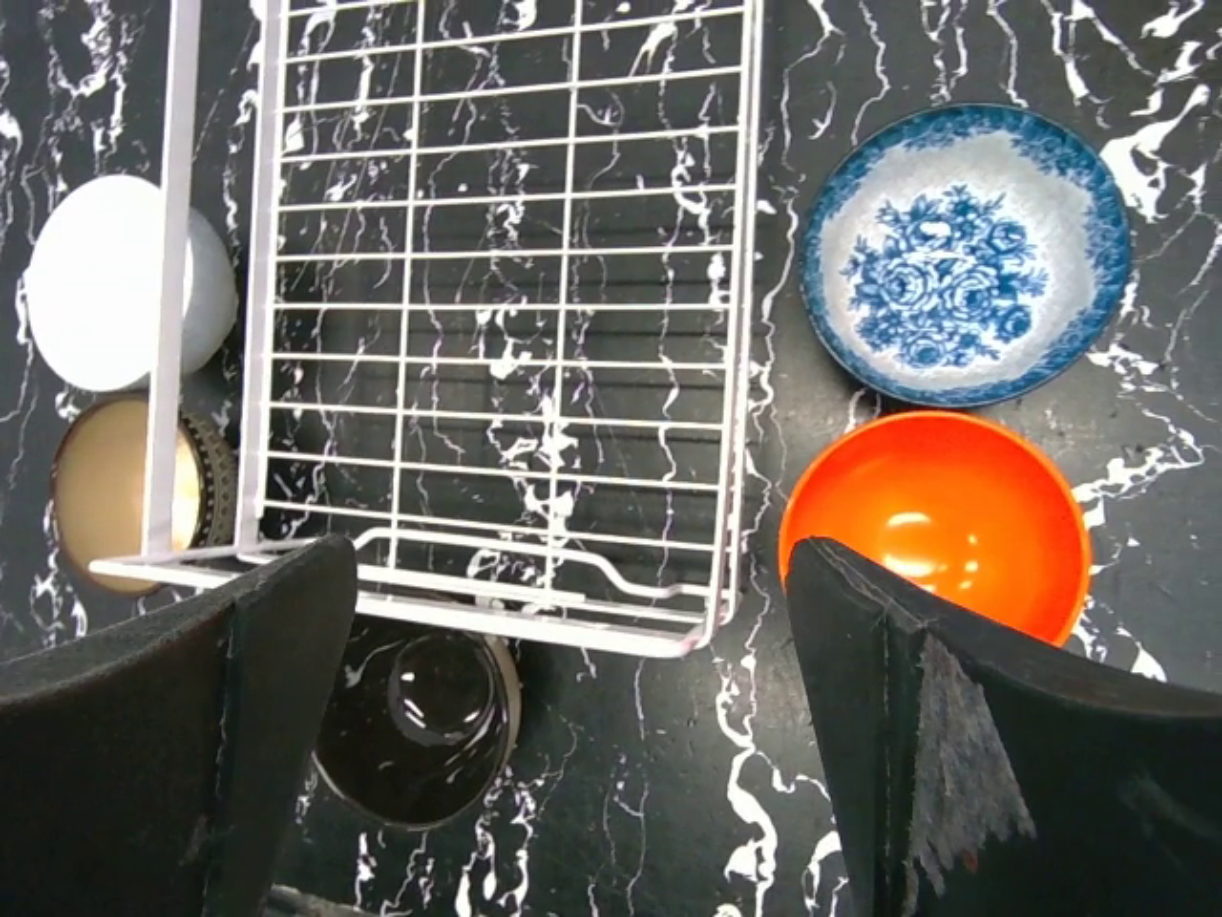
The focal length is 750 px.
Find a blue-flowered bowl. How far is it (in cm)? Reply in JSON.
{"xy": [965, 268], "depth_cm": 33.0}
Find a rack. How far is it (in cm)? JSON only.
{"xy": [503, 220], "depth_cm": 40.7}
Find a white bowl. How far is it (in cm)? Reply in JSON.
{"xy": [96, 272], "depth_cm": 40.8}
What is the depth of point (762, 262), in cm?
36.5
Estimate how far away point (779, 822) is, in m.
0.36
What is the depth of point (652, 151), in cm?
38.3
